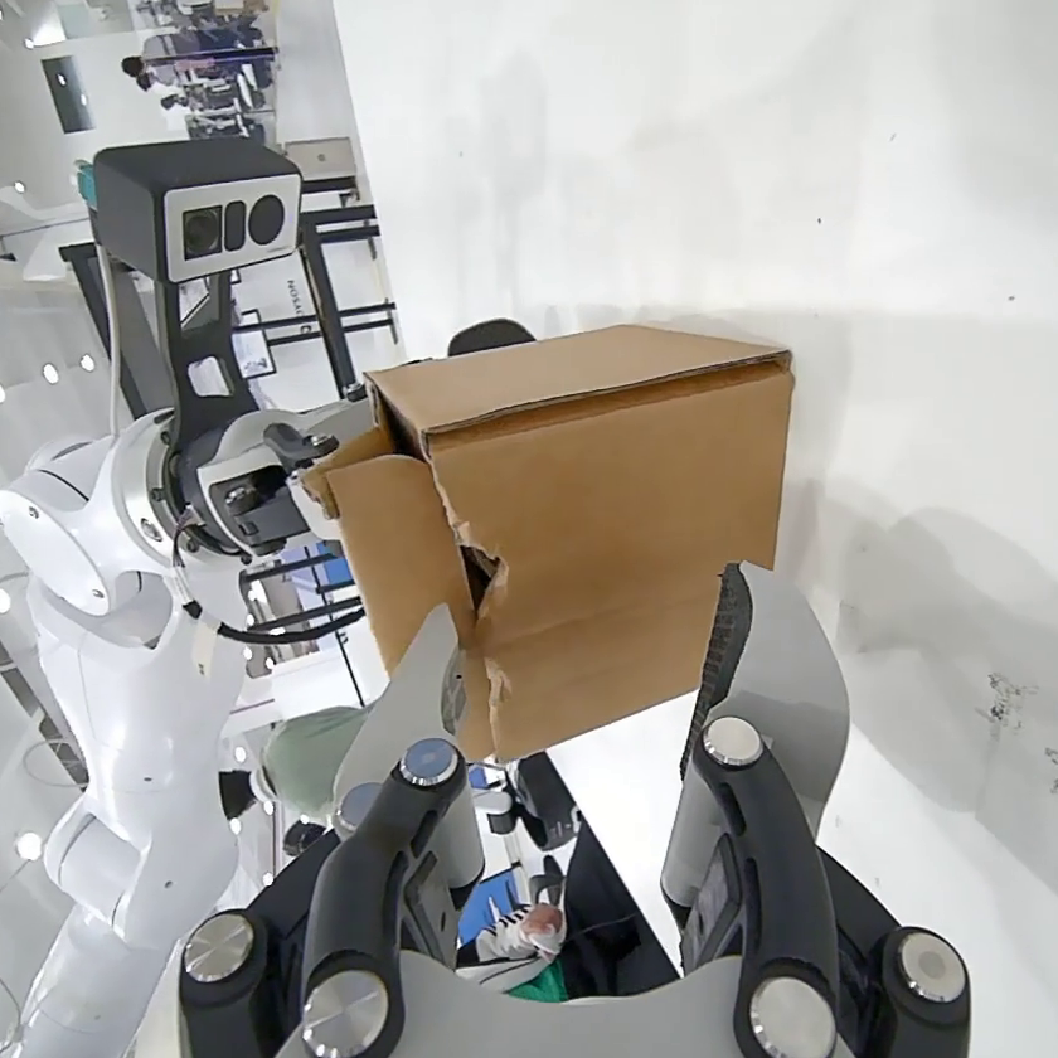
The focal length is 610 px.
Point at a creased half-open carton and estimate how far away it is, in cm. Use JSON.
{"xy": [571, 493], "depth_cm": 11.2}
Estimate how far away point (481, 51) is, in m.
0.219
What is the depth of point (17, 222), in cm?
425.9
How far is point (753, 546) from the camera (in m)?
0.140
